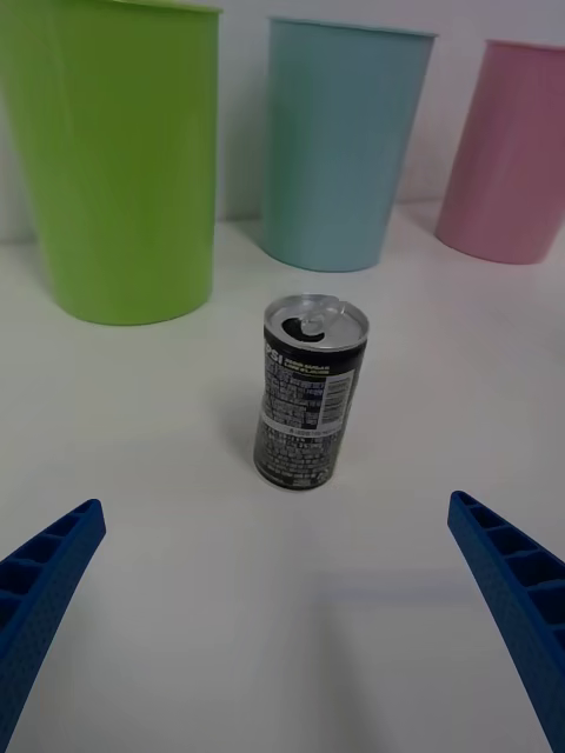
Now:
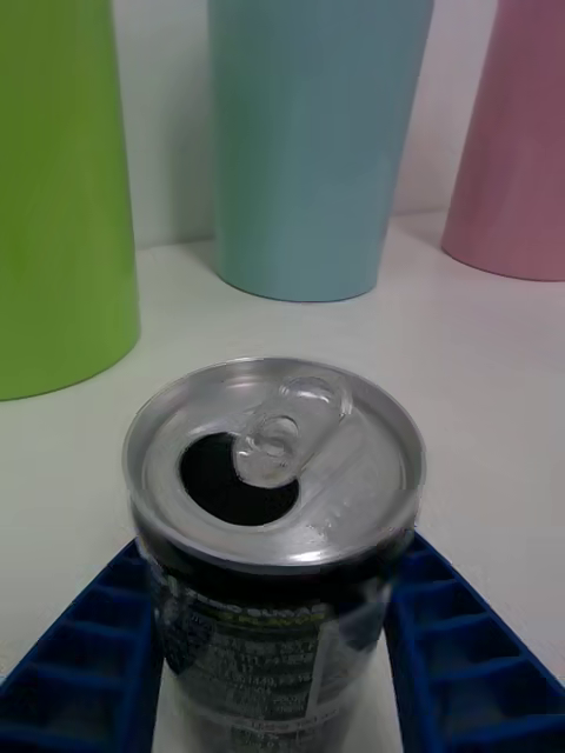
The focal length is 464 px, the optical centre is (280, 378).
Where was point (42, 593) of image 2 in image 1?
[182, 415]
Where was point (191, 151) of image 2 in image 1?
[244, 149]
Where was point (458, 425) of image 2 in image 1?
[418, 354]
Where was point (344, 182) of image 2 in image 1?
[358, 187]
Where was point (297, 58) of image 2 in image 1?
[330, 102]
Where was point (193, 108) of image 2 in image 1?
[248, 118]
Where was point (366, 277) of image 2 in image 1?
[371, 255]
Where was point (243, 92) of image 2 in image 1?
[291, 121]
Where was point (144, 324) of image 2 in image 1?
[212, 281]
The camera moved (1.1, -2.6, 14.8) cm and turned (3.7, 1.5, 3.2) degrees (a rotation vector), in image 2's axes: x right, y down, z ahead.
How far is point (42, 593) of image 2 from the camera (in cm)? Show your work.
Same point in image 1: (182, 415)
Lens distortion: small
Corrected for the turn = (182, 415) rotated by (-3.7, -1.5, -3.2) degrees = (172, 451)
Parallax in y = 451 - 593 = -142 px
Pixels from centre = 451 - 378 = 73 px
Depth = (focal length * move down - pixels from centre * move ahead) / parallax = (464 * (-2.6) - 73 * 14.8) / (-142) = (-1206.4 - 1080.4) / (-142) = -2286.8 / (-142) = 16.1 cm
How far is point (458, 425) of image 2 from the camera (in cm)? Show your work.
Same point in image 1: (418, 354)
Lens distortion: small
Corrected for the turn = (418, 354) rotated by (-3.7, -1.5, -3.2) degrees = (404, 377)
Parallax in x = 404 - 458 = -54 px
Pixels from centre = 404 - 280 = 124 px
Depth = (focal length * move right - pixels from centre * move ahead) / parallax = (464 * 1.1 - 124 * 14.8) / (-54) = (510.4 - 1835.2) / (-54) = -1324.8 / (-54) = 24.5 cm
